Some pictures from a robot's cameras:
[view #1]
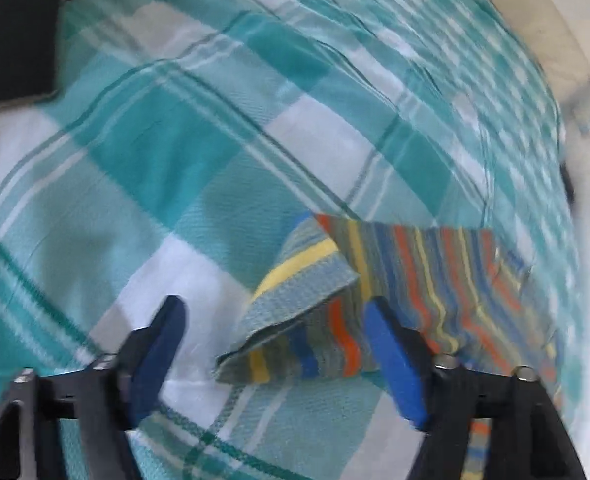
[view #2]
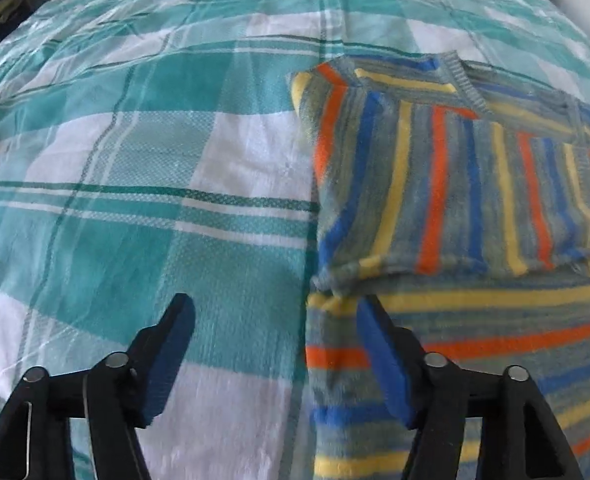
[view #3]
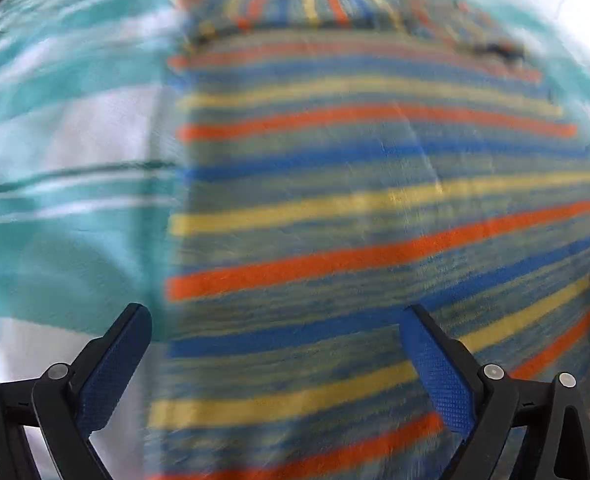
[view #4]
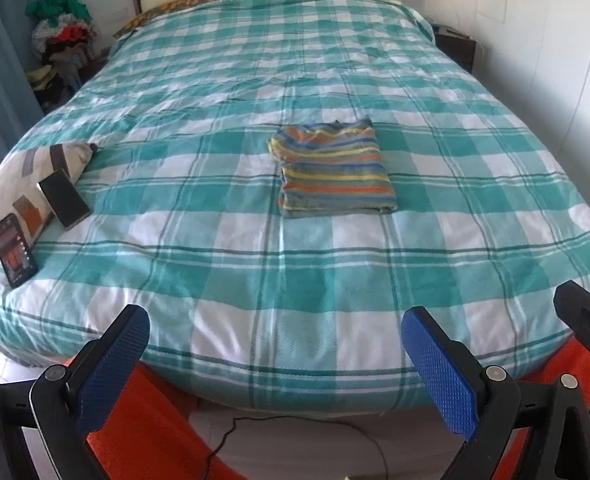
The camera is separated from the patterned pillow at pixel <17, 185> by 488 mm.
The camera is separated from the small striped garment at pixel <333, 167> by 535 mm.
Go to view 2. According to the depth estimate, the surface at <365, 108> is 193 mm from the camera.
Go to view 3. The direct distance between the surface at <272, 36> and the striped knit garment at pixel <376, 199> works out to 172 mm.
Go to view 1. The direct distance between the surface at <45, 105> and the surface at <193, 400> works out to 211 mm.
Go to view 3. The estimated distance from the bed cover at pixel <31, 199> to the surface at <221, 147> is 127 mm.
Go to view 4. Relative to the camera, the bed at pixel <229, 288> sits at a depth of 398 mm.
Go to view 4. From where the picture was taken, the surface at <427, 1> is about 1462 mm away.
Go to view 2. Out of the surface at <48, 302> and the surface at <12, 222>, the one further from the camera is the surface at <12, 222>.
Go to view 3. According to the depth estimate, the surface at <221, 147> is 155 mm from the camera.
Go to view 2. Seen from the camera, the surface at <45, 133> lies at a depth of 211 mm.
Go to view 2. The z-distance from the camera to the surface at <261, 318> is 144 mm.
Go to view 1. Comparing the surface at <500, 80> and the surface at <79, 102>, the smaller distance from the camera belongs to the surface at <79, 102>.
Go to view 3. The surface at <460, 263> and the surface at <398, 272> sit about 37 mm from each other.
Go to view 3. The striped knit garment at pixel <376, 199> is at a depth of 147 mm.
